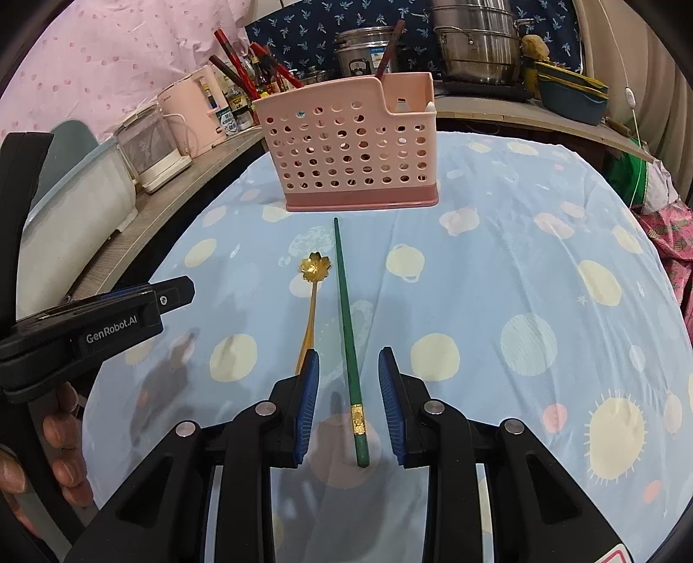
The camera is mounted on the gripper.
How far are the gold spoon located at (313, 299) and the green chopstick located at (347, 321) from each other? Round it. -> That's roughly 0.04 m.
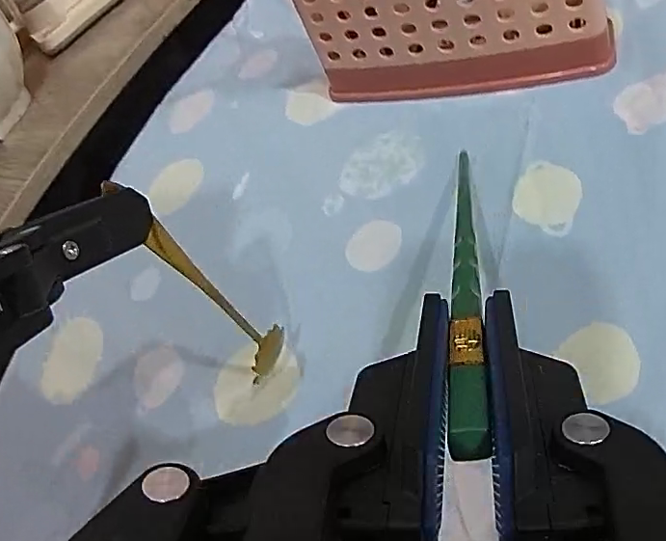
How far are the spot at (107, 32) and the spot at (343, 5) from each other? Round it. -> That's roughly 0.39 m.
